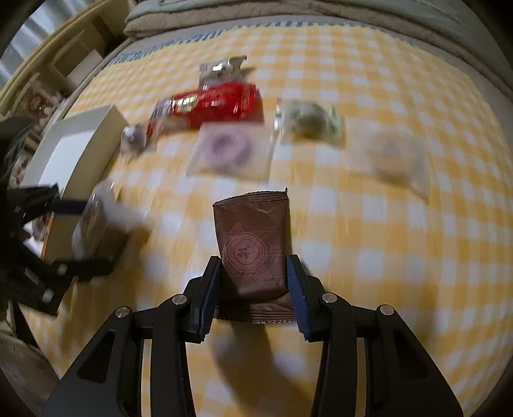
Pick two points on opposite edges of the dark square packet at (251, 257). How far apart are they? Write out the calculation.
Physical span ≈ 3.8 cm
Edges: (221, 258), (285, 256)
Span in the image = √((285 - 221)² + (258 - 256)²) = 64 px
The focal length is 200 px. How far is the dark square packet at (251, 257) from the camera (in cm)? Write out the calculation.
Distance from the camera = focal length × physical span / span in the image = 200 × 3.8 / 64 = 11.9 cm
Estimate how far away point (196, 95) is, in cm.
17.0
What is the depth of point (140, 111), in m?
0.24
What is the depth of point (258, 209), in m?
0.12
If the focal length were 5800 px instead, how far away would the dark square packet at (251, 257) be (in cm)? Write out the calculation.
Distance from the camera = focal length × physical span / span in the image = 5800 × 3.8 / 64 = 344.4 cm
